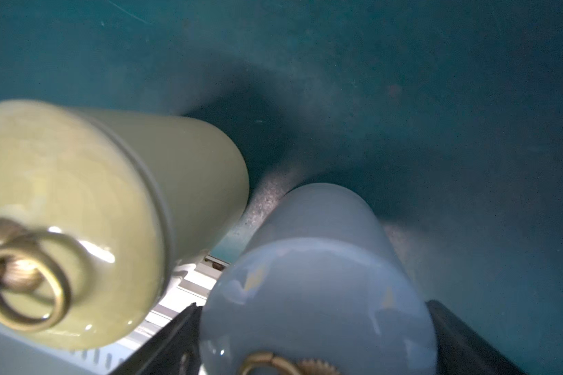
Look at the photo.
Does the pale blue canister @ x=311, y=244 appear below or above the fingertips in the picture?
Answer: above
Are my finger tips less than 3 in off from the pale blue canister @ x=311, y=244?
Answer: yes
